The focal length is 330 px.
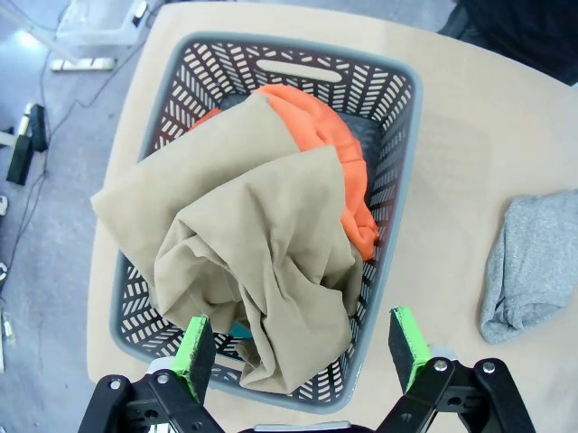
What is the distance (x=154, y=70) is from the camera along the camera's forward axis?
39.8 cm

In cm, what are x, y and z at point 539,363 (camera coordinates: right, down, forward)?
(35.6, 20.9, 33.0)

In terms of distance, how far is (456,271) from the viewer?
35.2cm

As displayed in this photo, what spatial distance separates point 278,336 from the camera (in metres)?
0.209

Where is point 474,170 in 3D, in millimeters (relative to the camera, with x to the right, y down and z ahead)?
(228, -57, 353)

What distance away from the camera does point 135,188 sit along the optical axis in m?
0.219

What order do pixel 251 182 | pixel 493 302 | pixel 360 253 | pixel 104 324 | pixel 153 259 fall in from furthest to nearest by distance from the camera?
pixel 104 324, pixel 493 302, pixel 360 253, pixel 153 259, pixel 251 182

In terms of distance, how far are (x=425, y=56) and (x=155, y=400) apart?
441 mm

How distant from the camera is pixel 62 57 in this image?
124.8 centimetres

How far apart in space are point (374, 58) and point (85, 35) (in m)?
1.693

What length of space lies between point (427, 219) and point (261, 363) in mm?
246

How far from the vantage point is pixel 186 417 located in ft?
0.249

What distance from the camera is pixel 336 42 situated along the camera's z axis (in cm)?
37.6

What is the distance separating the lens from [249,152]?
8.78 inches

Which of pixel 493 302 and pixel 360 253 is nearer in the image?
pixel 360 253

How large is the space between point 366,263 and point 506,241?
19.5 cm

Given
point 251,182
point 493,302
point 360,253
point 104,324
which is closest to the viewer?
point 251,182

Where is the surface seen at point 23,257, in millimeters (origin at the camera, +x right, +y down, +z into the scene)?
(-1443, 224, 1366)

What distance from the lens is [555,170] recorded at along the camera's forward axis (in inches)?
13.28

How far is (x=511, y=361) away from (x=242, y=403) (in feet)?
1.192

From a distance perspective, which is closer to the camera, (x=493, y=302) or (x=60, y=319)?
(x=493, y=302)

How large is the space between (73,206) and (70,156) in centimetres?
25.2

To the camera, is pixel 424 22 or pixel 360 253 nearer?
pixel 360 253
